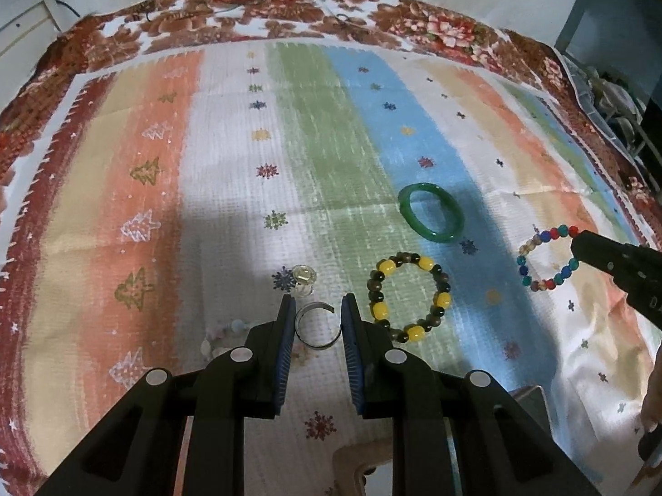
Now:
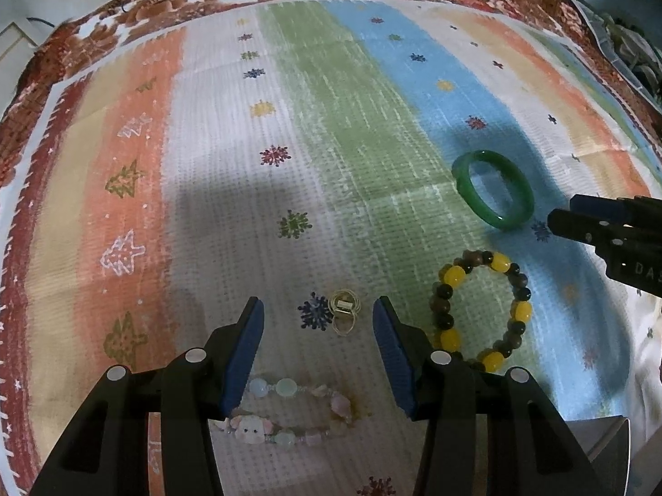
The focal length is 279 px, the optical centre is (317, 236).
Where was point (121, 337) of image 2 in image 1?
[132, 286]
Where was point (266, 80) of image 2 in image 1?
[266, 111]
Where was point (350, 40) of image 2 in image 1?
[337, 86]
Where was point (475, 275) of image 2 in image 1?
[404, 270]
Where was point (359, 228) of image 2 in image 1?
[321, 227]
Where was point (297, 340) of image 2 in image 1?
[269, 298]
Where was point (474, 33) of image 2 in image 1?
[448, 85]
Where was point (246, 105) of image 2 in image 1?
[249, 130]
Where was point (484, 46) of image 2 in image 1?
[453, 97]
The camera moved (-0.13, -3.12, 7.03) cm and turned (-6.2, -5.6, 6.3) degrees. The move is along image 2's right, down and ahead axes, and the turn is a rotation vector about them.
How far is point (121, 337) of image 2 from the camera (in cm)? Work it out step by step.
In image 1: (132, 286)
Lens distortion: too large to triangulate
Depth: about 14.3 cm
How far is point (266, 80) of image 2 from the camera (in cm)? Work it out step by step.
In image 1: (266, 111)
Lens distortion: too large to triangulate
Depth: about 24.5 cm
